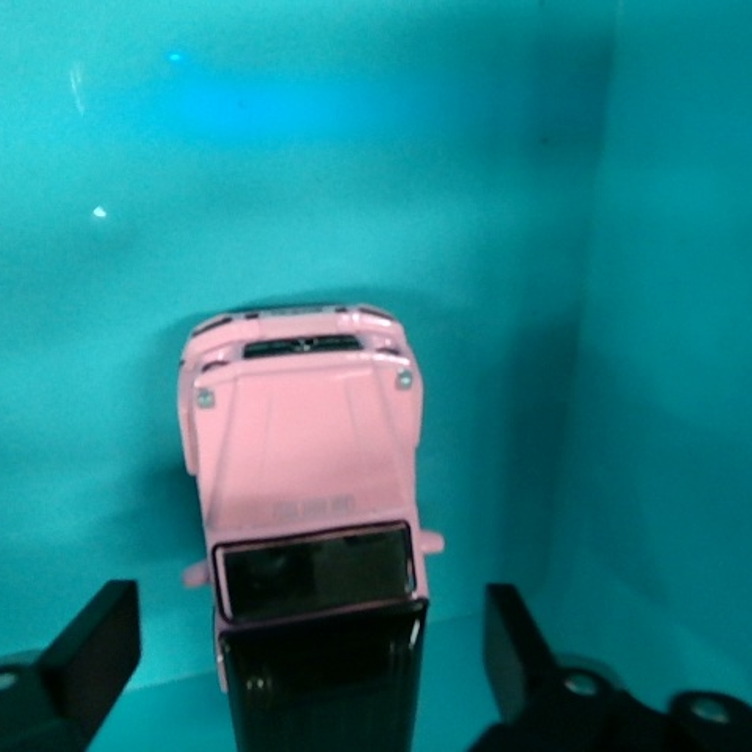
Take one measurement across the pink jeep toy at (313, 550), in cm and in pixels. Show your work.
Physical size ≈ 9.0 cm
Edges: (304, 306), (319, 691)
Apparent size = √((319 − 304)² + (691 − 306)²) = 385 px
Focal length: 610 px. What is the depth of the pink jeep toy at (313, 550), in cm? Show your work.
Distance = focal length × physical size ÷ apparent size = 610 × 9.0 ÷ 385 = 14.3 cm
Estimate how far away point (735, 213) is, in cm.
11.8
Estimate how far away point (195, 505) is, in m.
0.176
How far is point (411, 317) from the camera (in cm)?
15.8
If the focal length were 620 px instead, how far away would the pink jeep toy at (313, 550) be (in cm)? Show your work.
Distance = focal length × physical size ÷ apparent size = 620 × 9.0 ÷ 385 = 14.5 cm
